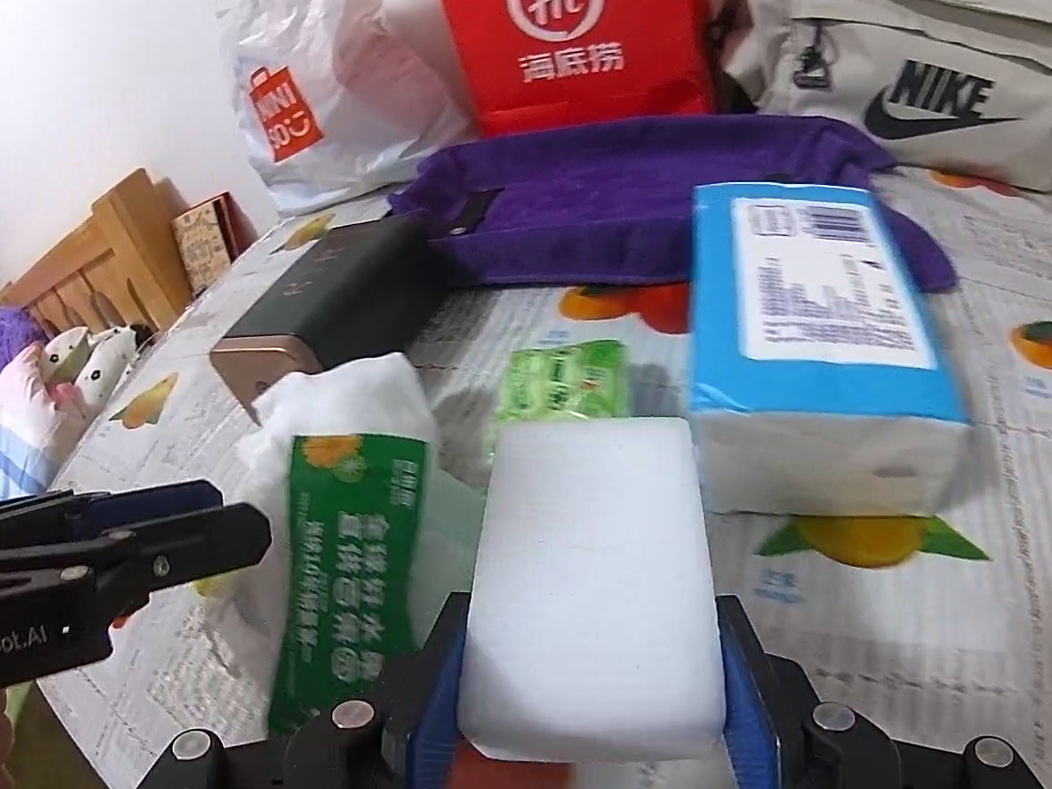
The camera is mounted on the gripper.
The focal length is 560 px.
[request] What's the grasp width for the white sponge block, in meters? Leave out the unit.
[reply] 0.049
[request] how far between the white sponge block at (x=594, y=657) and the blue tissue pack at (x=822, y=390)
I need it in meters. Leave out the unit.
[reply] 0.104
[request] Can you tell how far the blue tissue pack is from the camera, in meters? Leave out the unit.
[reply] 0.156
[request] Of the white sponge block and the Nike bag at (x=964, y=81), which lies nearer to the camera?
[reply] white sponge block
